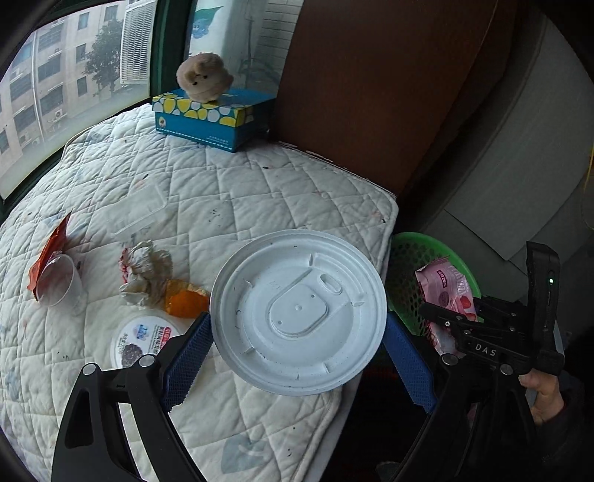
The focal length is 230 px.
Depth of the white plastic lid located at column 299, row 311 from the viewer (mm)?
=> 115 millimetres
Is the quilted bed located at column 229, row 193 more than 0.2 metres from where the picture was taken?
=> yes
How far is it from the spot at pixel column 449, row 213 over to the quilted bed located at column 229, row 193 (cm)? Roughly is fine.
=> 65 centimetres
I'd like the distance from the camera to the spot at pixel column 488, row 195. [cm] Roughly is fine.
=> 49 centimetres
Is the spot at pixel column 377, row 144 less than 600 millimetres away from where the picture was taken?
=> yes
